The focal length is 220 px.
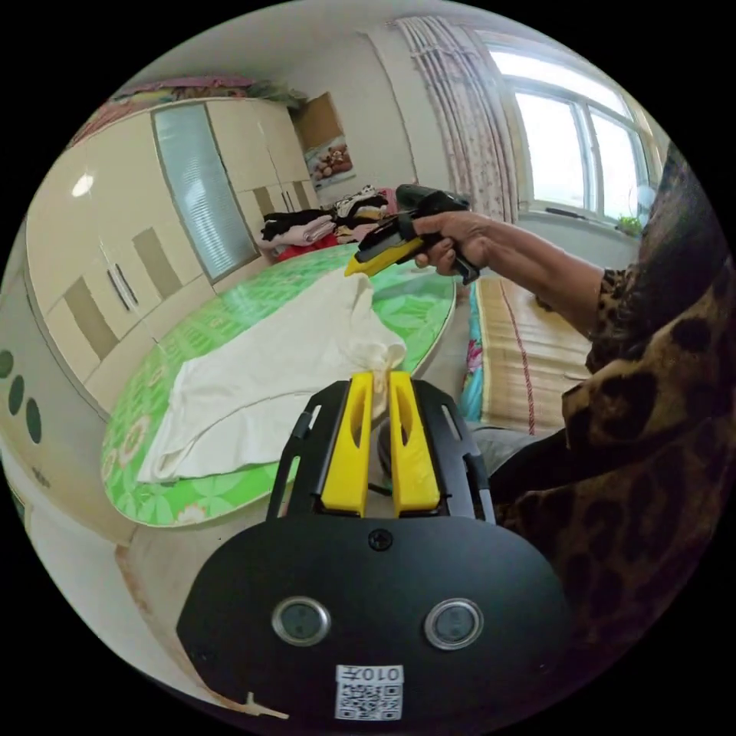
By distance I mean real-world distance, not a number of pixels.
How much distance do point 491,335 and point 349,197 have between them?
1.78 meters

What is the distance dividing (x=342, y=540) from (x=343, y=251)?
0.89 m

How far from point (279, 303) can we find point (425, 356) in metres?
0.41

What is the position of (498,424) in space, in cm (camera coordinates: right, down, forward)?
(35.5, 13.6, 52.3)

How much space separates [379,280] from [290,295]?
24.1 cm

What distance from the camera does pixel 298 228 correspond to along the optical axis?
118.8cm

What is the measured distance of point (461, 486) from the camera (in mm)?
63

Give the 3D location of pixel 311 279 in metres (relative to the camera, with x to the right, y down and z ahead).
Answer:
(-0.168, -0.275, 0.573)

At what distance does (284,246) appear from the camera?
1.28 m

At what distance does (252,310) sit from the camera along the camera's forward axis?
0.51 metres

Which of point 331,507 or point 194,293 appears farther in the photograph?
point 194,293

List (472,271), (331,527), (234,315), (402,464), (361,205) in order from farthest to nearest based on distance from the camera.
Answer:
(361,205), (234,315), (472,271), (402,464), (331,527)

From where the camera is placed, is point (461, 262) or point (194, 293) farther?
point (194, 293)

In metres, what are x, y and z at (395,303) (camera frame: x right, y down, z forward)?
(0.045, -0.124, 0.358)

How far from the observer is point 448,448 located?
0.251ft

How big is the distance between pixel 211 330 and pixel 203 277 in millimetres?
884

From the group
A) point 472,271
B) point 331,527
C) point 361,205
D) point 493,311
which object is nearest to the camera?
point 331,527

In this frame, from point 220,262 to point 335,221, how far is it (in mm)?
1055

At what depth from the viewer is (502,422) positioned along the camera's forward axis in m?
0.52

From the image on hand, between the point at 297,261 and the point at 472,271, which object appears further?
the point at 297,261

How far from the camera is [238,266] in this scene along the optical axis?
120.2cm

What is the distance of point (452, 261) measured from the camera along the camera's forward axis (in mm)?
259

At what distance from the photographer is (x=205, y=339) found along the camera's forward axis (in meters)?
0.47
